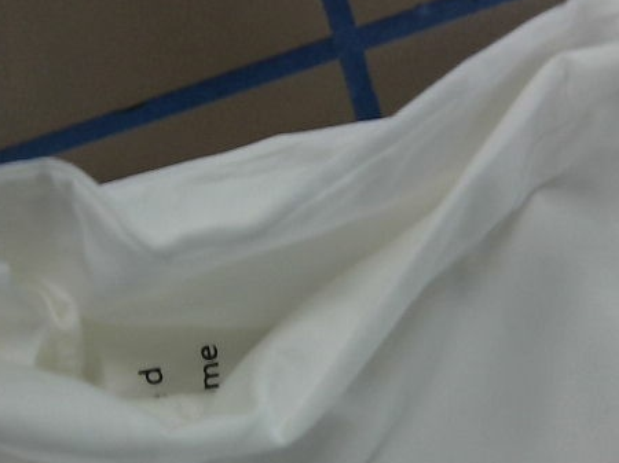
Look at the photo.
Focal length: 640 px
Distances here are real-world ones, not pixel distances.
Estimate the distance that separates the spot at pixel <22, 105> and the spot at pixel <163, 118>. Answer in a sentence.
Answer:
They're about 6.7 cm apart.
Estimate the distance that separates the spot at pixel <610, 334> and the spot at pixel <394, 434>. Answer in a sentence.
Answer:
They're about 8.1 cm apart.
Estimate the distance that separates the spot at pixel <572, 188> and the spot at pixel <229, 59>. Answer in a sentence.
Answer:
They're about 14.1 cm apart.
